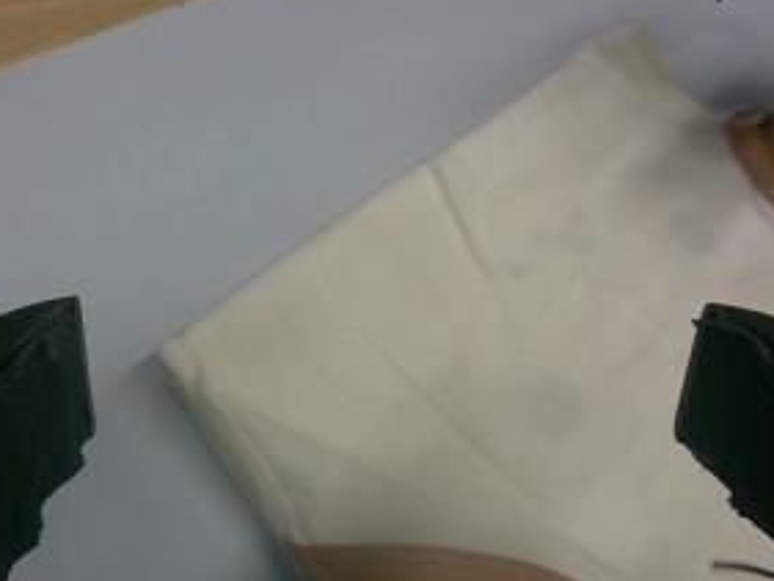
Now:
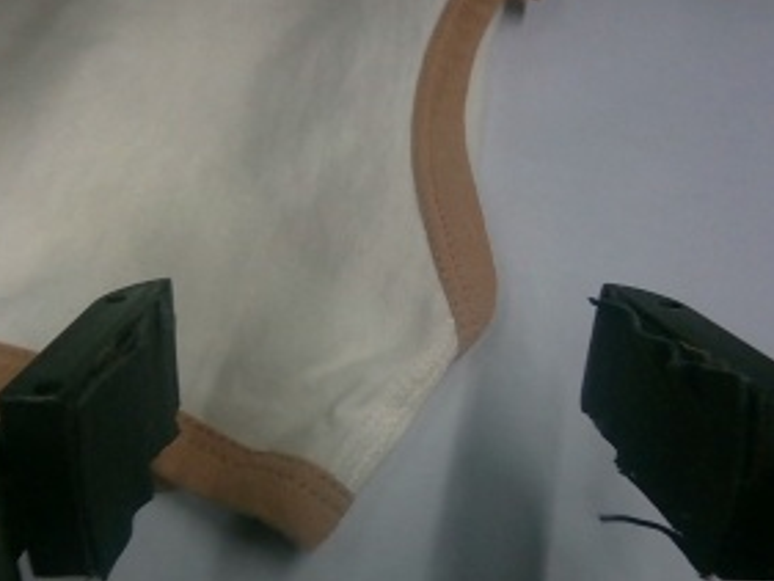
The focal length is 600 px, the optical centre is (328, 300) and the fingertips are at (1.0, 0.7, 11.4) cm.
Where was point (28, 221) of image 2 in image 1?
[629, 499]
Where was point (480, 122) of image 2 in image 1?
out of view
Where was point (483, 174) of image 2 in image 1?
out of view
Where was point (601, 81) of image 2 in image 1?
out of view
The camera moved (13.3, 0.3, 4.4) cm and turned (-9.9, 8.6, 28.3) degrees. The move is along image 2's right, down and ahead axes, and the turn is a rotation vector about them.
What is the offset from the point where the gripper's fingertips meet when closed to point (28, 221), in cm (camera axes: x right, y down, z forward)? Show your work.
In image 1: (629, 499)
Lens distortion: small
Corrected for the turn = (629, 499) rotated by (9.9, -8.6, -28.3) degrees = (550, 254)
Parallax in x = 550 − 28 = 522 px
Pixels from centre = 550 − 328 = 222 px
Depth = (focal length × move right − pixels from centre × move ahead) ÷ parallax = (600 × 13.3 − 222 × 4.4) ÷ 522 = (7980 − 976.8) ÷ 522 = 7003.2 ÷ 522 = 13.4 cm
Right of the camera = (x − centre x) × depth ÷ focal length = (28 − 328) × 13.4 ÷ 600 = -6.7 cm
Down from the camera = (y − centre y) × depth ÷ focal length = (221 − 300) × 13.4 ÷ 600 = -1.8 cm
Offset = (right, down, depth) − fingertips = (-6.7, -1.8, 13.4) − (1.0, 0.7, 11.4) = (-7.7, -2.5, 2.0) cm
Between the fingers? no
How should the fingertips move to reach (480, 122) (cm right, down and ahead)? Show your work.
In image 1: out of view, so can't triangulate
Estimated depth ≈ 15.4 cm
Right of the camera = (x − centre x) × depth ÷ focal length = (480 − 328) × 15.4 ÷ 600 = 3.9 cm
Down from the camera = (y − centre y) × depth ÷ focal length = (122 − 300) × 15.4 ÷ 600 = -4.6 cm
Offset = (right, down, depth) − fingertips = (3.9, -4.6, 15.4) − (1.0, 0.7, 11.4) = (2.9, -5.3, 4.0) cm
Between the fingers? no
